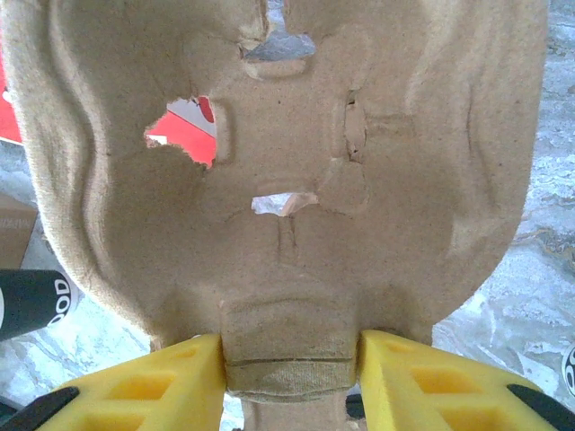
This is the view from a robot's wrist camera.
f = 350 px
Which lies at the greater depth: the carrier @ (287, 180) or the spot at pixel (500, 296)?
Farther: the spot at pixel (500, 296)
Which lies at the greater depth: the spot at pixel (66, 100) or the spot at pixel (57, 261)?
Farther: the spot at pixel (57, 261)
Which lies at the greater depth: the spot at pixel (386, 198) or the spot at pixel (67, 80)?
Farther: the spot at pixel (386, 198)
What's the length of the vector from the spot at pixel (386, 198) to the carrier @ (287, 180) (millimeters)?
It comes to 33 millimeters.
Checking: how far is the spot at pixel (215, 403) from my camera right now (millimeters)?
Around 81 millimeters.
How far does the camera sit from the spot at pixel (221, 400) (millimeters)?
It's 88 millimeters away.
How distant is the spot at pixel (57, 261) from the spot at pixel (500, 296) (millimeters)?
It comes to 496 millimeters.
